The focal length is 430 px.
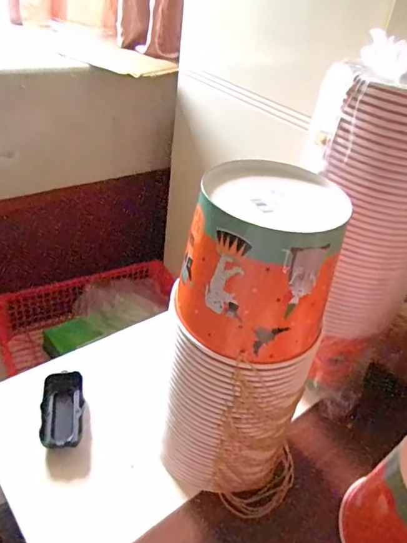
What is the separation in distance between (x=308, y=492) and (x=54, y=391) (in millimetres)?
358

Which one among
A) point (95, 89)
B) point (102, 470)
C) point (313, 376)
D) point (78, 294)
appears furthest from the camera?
point (78, 294)

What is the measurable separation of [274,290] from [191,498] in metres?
0.308

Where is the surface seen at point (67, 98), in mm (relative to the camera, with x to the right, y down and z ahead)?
(-334, -424, 1060)

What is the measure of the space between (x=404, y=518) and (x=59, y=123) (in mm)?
1072

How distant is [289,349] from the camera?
0.403 meters

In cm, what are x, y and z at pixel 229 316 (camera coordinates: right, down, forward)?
(2.3, 4.0, 37.9)

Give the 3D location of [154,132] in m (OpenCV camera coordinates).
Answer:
(-0.139, -0.394, 1.227)

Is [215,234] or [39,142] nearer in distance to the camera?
[215,234]

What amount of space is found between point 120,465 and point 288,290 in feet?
1.131

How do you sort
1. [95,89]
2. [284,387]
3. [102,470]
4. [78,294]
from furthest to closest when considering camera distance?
[78,294] → [95,89] → [102,470] → [284,387]

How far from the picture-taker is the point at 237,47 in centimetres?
89.5

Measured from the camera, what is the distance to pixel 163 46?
3.684 feet

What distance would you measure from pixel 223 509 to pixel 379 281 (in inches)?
13.00

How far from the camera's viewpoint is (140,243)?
1319 mm

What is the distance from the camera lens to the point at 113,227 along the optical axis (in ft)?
4.176

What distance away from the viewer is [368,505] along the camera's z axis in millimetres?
480

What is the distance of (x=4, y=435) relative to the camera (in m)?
0.539

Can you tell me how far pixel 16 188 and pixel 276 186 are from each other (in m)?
0.931

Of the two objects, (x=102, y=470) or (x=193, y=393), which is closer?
(x=193, y=393)

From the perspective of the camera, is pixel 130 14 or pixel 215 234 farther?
pixel 130 14

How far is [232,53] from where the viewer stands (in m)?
0.905

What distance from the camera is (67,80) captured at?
1027mm
